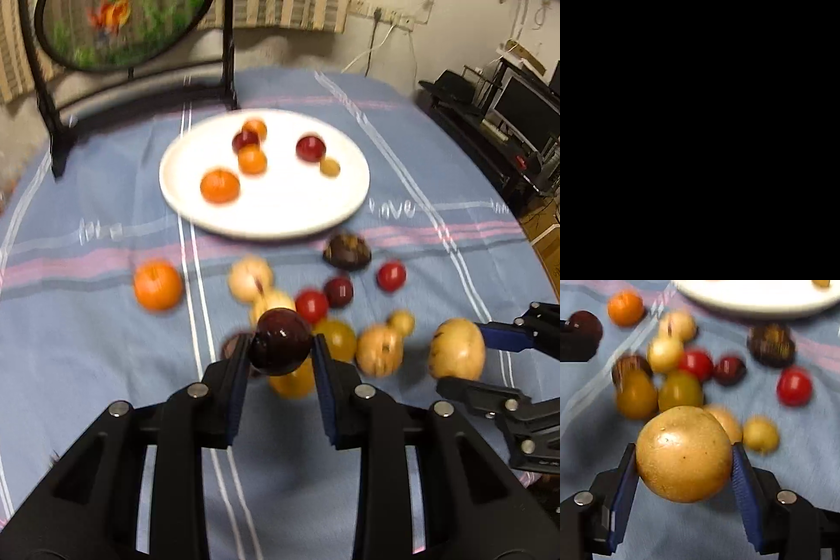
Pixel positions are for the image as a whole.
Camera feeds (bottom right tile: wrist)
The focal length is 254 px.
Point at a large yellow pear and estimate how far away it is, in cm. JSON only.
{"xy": [684, 453], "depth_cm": 10.2}
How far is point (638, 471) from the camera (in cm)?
10.9
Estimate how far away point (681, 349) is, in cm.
23.7
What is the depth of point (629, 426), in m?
0.228
